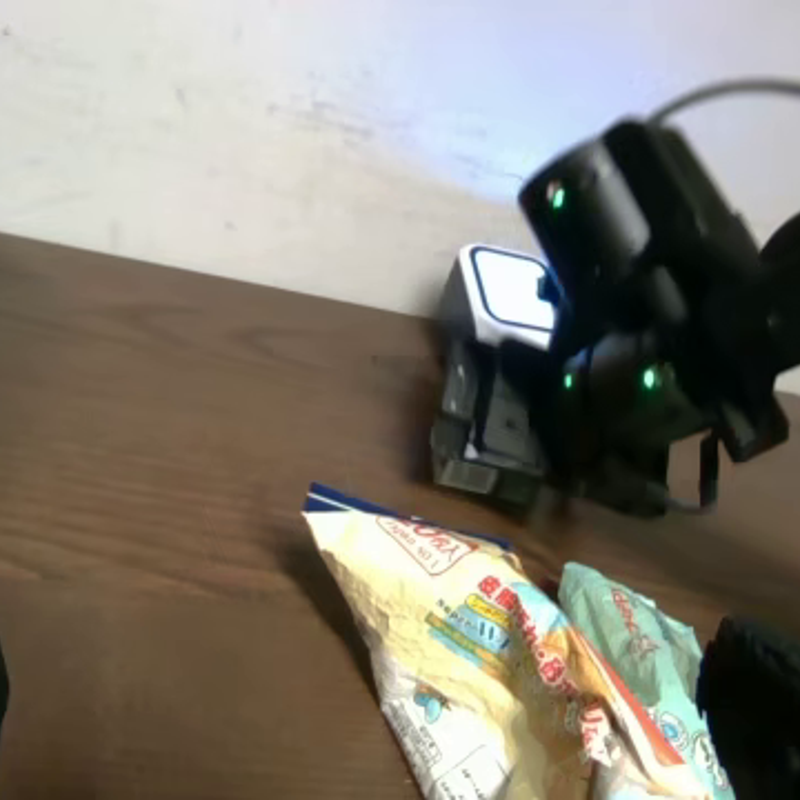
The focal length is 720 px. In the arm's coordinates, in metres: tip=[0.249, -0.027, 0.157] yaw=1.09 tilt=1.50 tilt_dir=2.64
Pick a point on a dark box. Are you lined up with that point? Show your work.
Dark box: at (483, 436)
Going straight down, the gripper lands: below the image
Offset right in the image ≈ 0.098 m
Offset up in the image ≈ 0.241 m
Image right, in the arm's axes = (cos(yaw), sin(yaw)) = (cos(1.09), sin(1.09)) = (0.462, 0.887)
Image up, in the arm's axes = (-sin(yaw), cos(yaw)) = (-0.887, 0.462)
Move = offset right · image right + offset up · image up = 0.098 · (0.462, 0.887) + 0.241 · (-0.887, 0.462) = (-0.168, 0.198) m
New position = tip + move = (0.249, -0.027) + (-0.168, 0.198) = (0.081, 0.171) m
Length of the move = √((-0.168)² + 0.198²) = 0.260 m
Lined up (within 0.02 m)? 0.260 ≥ 0.02, so no
